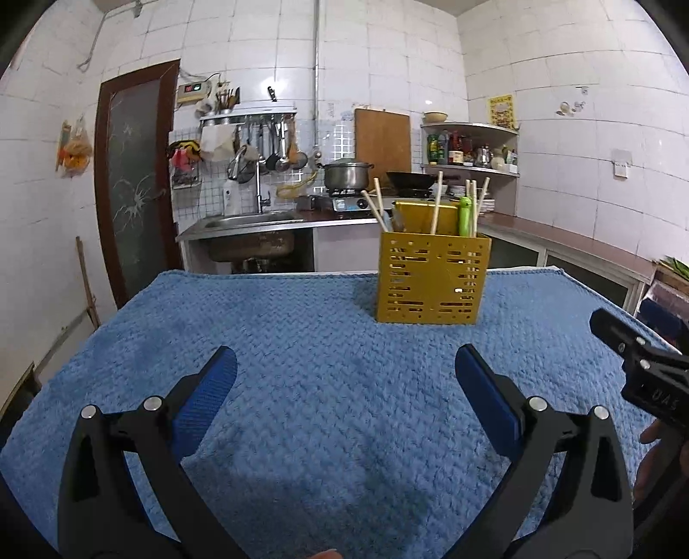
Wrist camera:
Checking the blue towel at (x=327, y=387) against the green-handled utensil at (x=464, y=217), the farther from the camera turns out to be the green-handled utensil.
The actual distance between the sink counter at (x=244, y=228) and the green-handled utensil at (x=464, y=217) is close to 911 millimetres.
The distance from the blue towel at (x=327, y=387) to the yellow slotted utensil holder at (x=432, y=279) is 196 millimetres.
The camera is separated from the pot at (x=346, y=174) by 1315 millimetres.
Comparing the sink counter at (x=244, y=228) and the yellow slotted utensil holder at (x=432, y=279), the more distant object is the sink counter.
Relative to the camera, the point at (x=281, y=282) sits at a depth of 506 millimetres.
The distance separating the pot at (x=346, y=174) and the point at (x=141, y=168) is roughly 1345 millimetres.
